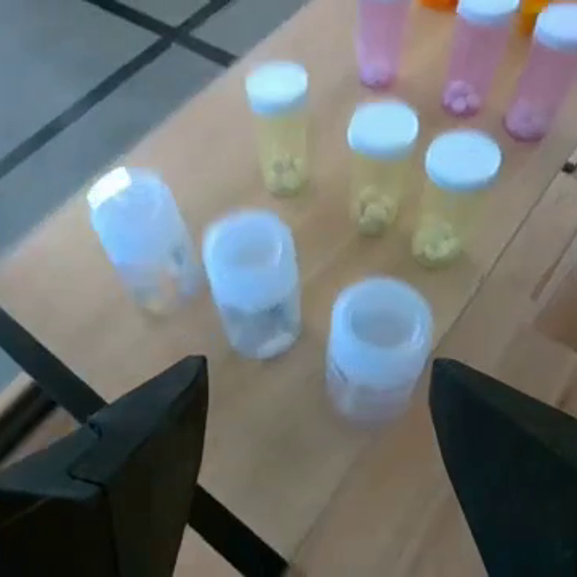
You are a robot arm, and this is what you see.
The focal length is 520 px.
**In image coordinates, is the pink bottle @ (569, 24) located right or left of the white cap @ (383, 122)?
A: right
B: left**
A: right

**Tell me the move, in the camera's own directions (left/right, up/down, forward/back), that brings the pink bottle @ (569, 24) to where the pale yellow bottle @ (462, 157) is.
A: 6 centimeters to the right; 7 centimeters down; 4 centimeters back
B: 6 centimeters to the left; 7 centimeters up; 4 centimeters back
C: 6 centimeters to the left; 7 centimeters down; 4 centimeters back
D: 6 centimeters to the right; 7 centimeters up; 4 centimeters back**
C: 6 centimeters to the left; 7 centimeters down; 4 centimeters back

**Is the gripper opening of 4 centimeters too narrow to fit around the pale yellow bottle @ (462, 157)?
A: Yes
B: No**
B: No

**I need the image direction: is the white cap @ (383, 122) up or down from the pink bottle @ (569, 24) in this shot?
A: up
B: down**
B: down

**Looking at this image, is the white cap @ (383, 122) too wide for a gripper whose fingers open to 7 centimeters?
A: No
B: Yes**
A: No

